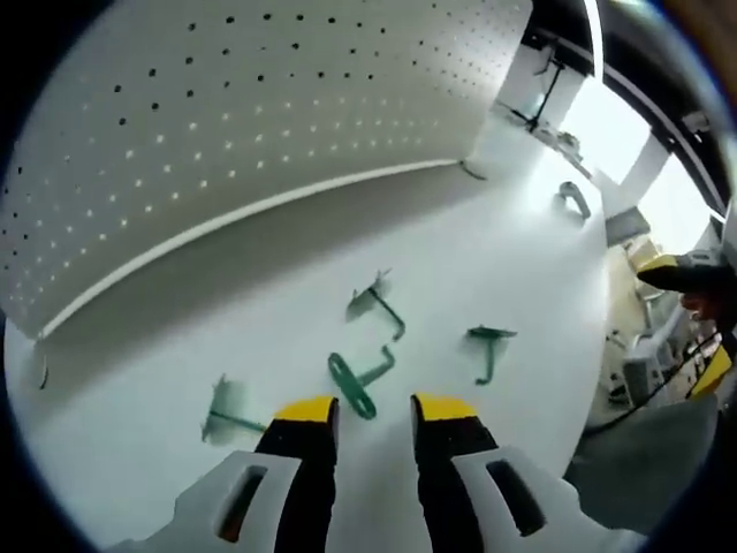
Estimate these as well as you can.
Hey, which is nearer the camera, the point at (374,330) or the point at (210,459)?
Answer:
The point at (210,459) is the nearer one.
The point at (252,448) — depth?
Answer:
It's 10.6 cm away.
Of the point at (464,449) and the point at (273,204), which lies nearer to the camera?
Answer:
The point at (464,449) is closer to the camera.
